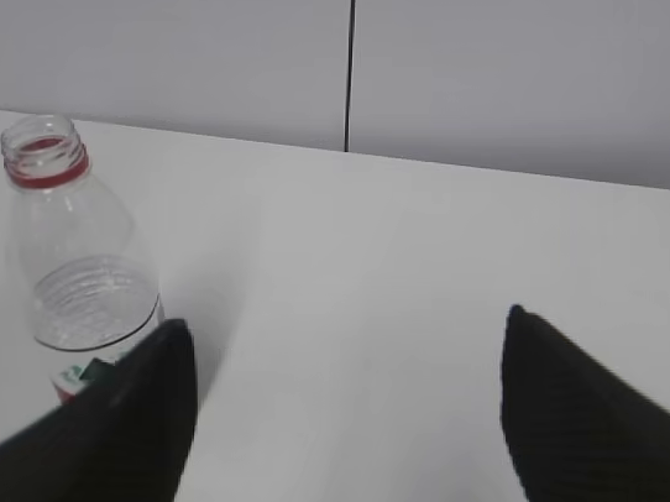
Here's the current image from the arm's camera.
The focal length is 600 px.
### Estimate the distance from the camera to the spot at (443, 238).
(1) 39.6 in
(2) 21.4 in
2

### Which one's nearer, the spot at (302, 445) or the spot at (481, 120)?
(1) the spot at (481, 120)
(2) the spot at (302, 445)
2

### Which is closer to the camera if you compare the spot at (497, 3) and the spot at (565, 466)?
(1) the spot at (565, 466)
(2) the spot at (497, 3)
1

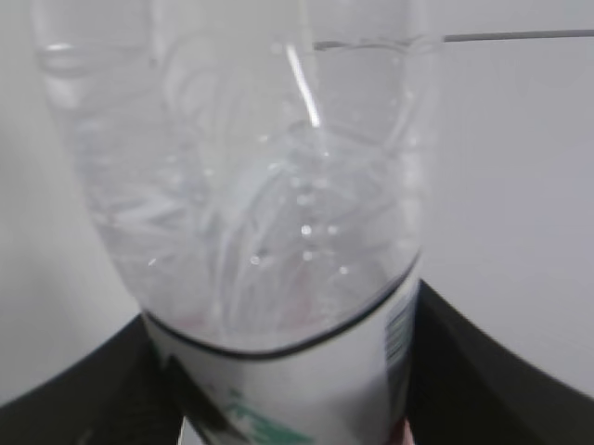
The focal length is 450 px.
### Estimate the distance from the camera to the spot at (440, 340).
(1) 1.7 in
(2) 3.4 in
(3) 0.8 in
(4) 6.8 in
2

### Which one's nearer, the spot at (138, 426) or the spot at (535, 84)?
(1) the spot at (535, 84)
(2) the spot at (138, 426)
2

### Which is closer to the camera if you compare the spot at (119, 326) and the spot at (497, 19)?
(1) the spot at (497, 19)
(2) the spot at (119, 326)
2

